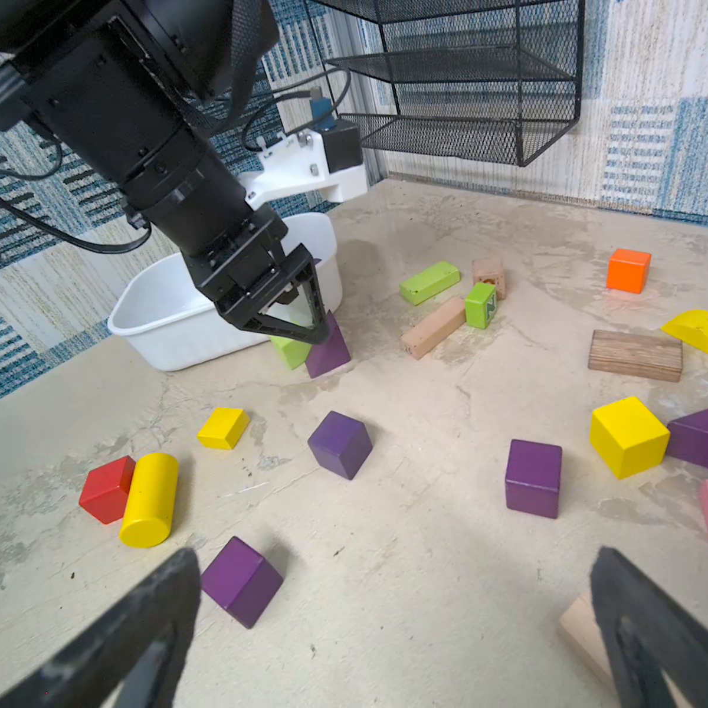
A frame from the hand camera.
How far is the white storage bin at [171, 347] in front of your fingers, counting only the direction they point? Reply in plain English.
Still 29.7 cm.
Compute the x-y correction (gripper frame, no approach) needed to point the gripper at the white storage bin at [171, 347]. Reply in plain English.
Shift 23.1 cm to the left and 8.8 cm down.
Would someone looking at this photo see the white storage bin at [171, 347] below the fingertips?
No.
